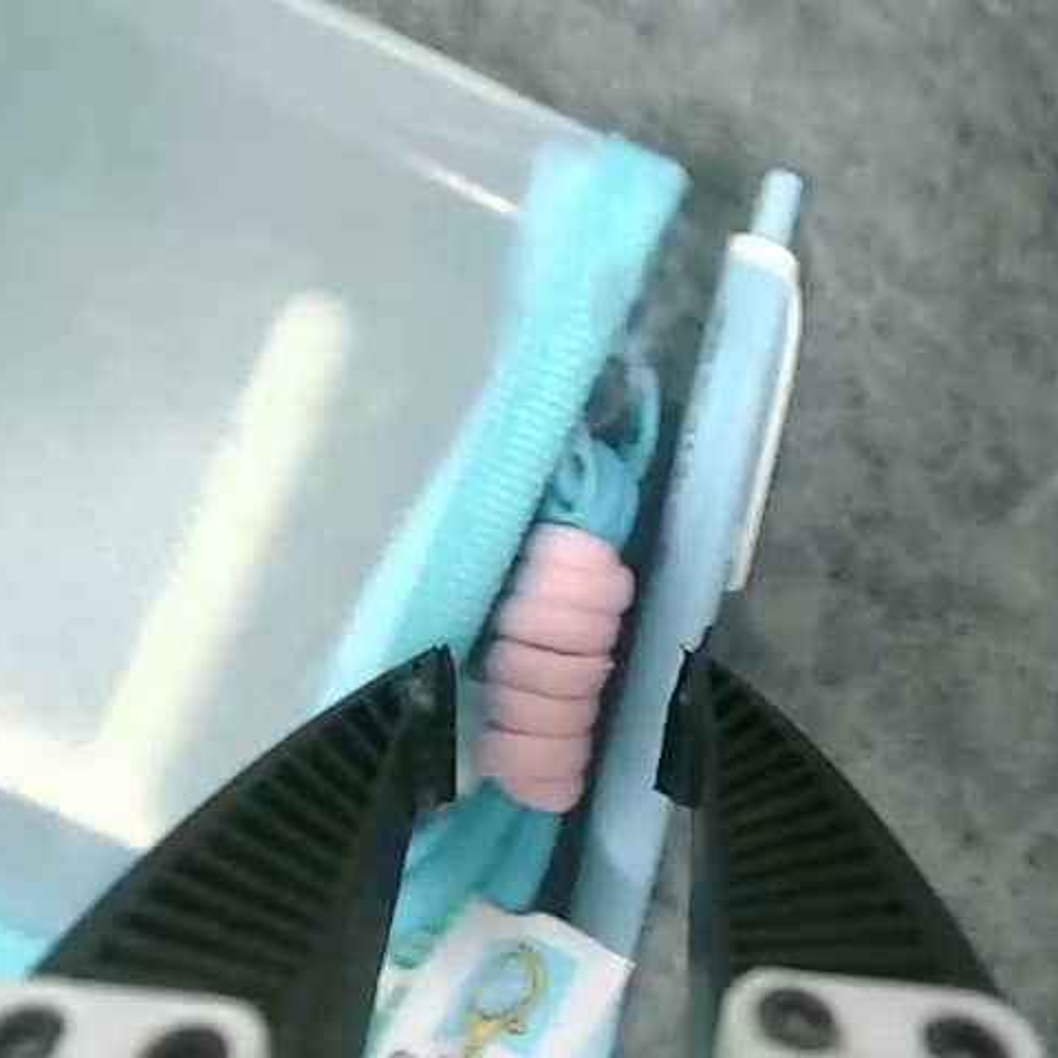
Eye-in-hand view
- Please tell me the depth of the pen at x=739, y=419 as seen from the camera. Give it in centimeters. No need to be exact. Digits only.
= 14
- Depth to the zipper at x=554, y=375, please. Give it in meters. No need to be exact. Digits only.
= 0.13
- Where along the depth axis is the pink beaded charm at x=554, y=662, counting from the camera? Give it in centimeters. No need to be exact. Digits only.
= 13
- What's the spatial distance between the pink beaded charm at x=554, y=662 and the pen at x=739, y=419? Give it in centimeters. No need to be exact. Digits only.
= 4
